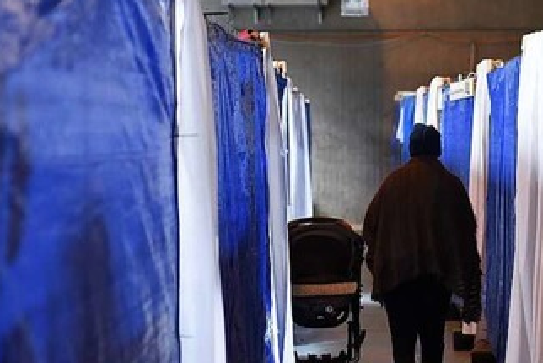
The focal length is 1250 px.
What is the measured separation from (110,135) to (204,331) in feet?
3.24

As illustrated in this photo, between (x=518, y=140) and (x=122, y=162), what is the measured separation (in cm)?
408

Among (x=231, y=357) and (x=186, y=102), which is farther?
(x=231, y=357)

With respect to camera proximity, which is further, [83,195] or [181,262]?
[181,262]

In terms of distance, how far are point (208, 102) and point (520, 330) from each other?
3404 mm

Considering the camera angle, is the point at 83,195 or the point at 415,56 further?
the point at 415,56

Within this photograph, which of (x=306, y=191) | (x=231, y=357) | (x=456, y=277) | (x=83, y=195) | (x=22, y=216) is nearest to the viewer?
(x=22, y=216)

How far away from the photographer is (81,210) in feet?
8.29

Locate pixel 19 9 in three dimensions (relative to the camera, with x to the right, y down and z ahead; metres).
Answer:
(-0.41, -0.28, 2.08)

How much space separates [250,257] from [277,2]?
13.2 metres

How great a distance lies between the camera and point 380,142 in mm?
18641

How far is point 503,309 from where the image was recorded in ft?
26.1

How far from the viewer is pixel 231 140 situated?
195 inches

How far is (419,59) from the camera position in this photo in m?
18.6

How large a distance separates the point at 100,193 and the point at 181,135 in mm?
890

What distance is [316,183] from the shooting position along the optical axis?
18745mm

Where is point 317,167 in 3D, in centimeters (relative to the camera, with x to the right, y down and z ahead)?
(69, -20, 1871)

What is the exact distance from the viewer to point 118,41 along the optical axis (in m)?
2.90

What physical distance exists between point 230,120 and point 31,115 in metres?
2.78

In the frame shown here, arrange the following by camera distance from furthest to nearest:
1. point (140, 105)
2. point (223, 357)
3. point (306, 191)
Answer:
1. point (306, 191)
2. point (223, 357)
3. point (140, 105)

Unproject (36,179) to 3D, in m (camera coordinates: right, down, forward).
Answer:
(-0.40, 0.00, 2.17)

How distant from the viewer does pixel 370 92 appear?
18.6 meters

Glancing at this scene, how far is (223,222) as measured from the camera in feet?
15.0
